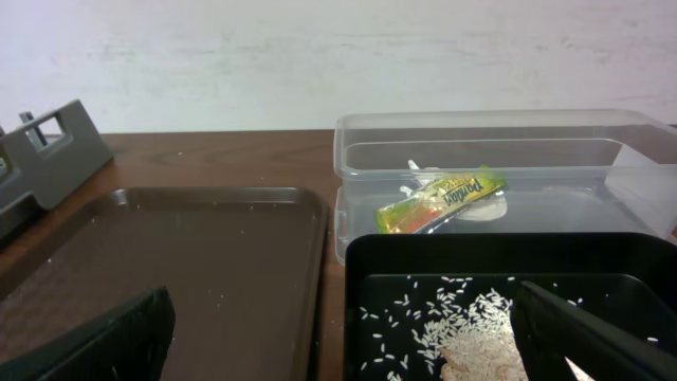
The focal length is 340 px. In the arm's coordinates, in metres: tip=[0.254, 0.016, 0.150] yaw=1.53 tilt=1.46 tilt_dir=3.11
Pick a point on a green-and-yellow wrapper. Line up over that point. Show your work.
Green-and-yellow wrapper: pixel (447, 195)
Where the gripper would land: below the picture
Offset right in the picture ≈ 0.105 m
Offset up in the picture ≈ 0.234 m
Picture right, in the arm's axes = (cos(yaw), sin(yaw)) = (cos(1.53), sin(1.53)) = (0.041, 0.999)
Picture up, in the arm's axes = (-sin(yaw), cos(yaw)) = (-0.999, 0.041)
Move = offset right * picture right + offset up * picture up = 0.105 * (0.041, 0.999) + 0.234 * (-0.999, 0.041) = (-0.229, 0.114) m
Target = tip + move = (0.254, 0.016) + (-0.229, 0.114) = (0.025, 0.130) m
Distance to move = sqrt((-0.229)^2 + 0.114^2) = 0.256 m
Already lined up (within 0.02 m)? 0.256 >= 0.02, so no
